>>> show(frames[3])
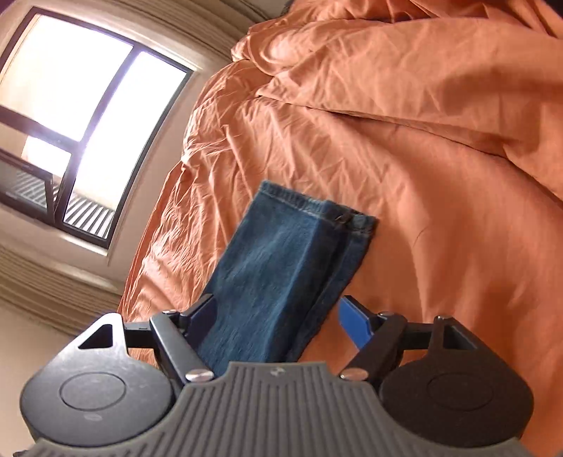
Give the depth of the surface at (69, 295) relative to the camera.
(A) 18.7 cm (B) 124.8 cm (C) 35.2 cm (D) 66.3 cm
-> B
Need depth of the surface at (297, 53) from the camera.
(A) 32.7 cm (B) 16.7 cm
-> A
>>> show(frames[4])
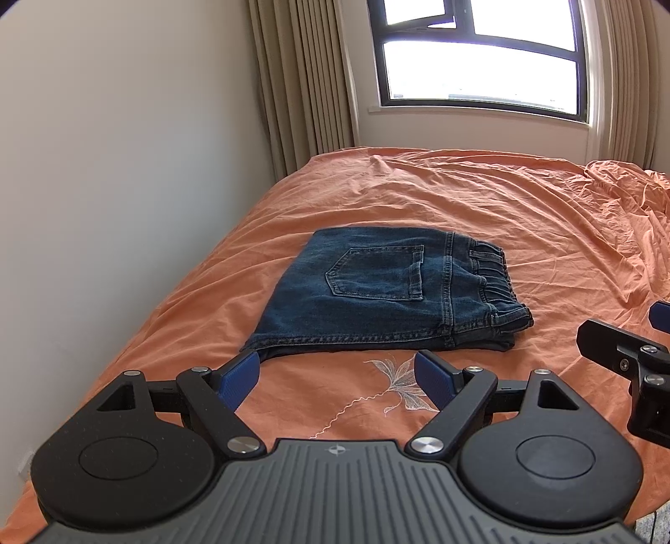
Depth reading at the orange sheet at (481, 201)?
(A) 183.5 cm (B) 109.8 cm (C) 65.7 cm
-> C
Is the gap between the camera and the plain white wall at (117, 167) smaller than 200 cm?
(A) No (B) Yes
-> B
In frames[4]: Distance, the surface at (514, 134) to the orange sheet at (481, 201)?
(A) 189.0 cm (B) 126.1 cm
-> B
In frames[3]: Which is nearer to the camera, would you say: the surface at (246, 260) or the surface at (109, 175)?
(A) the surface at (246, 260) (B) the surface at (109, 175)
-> A
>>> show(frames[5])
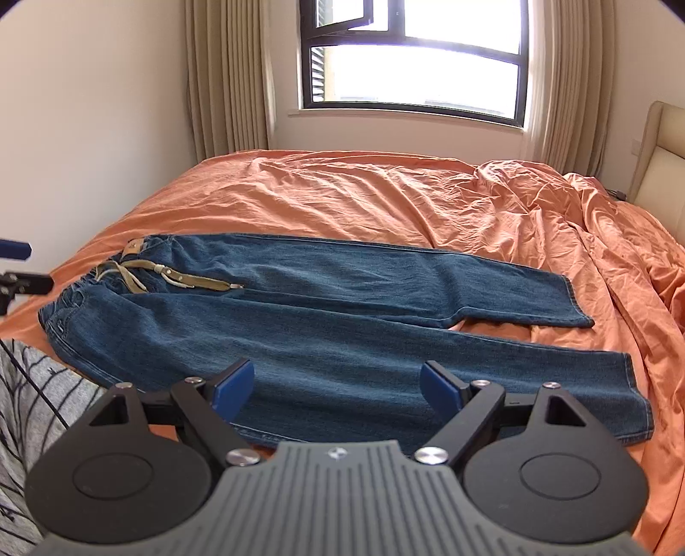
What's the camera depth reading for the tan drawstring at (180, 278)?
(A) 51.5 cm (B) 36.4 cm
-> A
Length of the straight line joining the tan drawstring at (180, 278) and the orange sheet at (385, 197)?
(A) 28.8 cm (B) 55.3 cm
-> B
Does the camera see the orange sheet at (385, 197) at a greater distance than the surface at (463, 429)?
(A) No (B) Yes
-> B
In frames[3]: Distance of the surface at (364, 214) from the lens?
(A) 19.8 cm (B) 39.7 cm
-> A
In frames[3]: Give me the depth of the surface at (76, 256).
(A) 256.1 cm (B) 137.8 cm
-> B
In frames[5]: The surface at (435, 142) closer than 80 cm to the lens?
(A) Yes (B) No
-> B
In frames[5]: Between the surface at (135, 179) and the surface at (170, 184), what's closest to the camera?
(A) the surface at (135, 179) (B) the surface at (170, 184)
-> B
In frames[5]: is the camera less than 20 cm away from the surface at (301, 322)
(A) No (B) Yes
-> A
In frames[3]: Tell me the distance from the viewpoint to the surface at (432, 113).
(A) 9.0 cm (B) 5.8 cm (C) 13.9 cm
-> C
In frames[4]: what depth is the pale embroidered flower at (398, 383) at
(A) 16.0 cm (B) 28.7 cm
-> B
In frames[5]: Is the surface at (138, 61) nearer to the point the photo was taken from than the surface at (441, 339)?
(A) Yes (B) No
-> B
